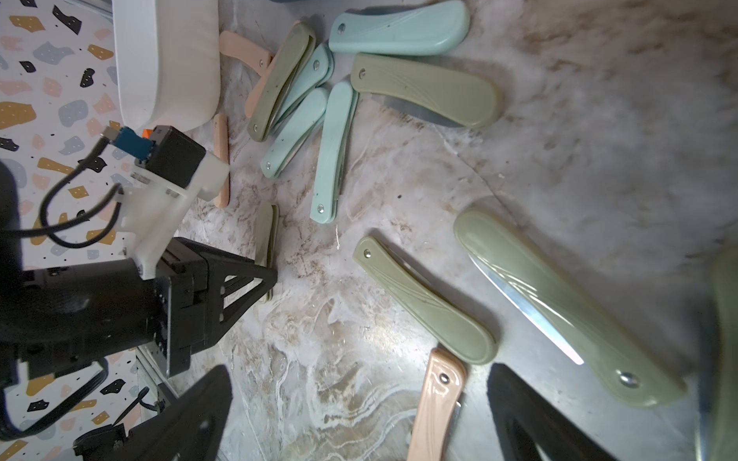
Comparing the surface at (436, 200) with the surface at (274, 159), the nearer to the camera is the surface at (436, 200).
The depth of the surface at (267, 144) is 25.2 cm.
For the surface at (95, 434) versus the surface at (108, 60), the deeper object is the surface at (108, 60).
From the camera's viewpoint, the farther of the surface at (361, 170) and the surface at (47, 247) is the surface at (47, 247).
